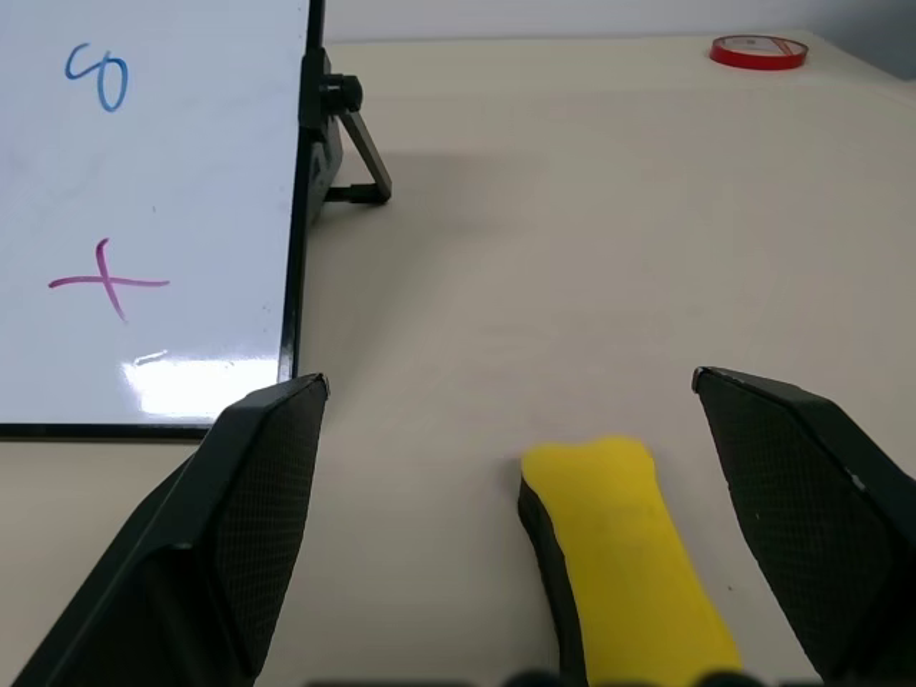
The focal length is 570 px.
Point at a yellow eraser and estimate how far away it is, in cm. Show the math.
Location: (621, 557)
Edge pixels: (544, 585), (684, 549)
Span in the image = sqrt((684 - 544)**2 + (585 - 549)**2) = 145 px
Actual span ~ 3.9 cm
Depth = focal length * actual span / span in the image = 570 * 3.9 / 145 = 15.3 cm
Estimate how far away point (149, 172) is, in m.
0.212
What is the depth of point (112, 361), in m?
0.196
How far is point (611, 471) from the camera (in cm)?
16.9
